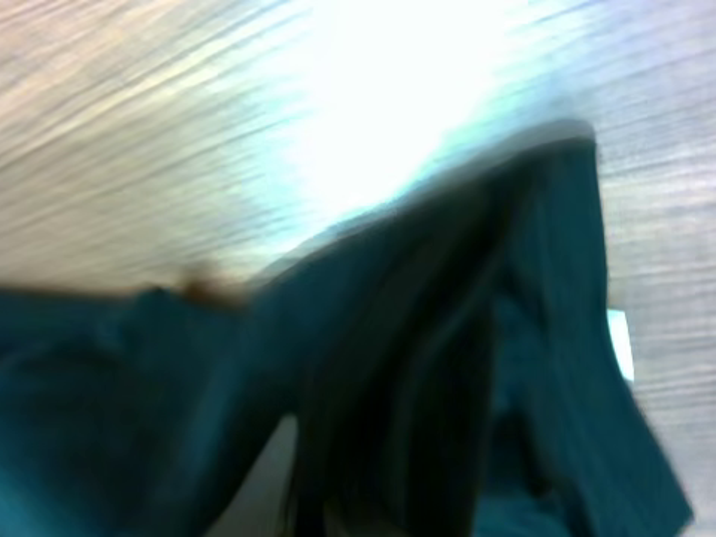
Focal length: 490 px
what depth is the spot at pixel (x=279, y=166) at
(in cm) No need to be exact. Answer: Roughly 21 centimeters from the viewpoint.
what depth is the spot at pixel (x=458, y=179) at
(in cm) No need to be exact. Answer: Roughly 20 centimeters from the viewpoint.
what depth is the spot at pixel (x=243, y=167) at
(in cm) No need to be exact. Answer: Roughly 22 centimeters from the viewpoint.
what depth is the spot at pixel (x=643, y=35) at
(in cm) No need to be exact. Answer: Roughly 18 centimeters from the viewpoint.
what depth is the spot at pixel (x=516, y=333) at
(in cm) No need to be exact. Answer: Roughly 21 centimeters from the viewpoint.
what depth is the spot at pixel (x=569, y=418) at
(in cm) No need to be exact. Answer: Roughly 21 centimeters from the viewpoint.
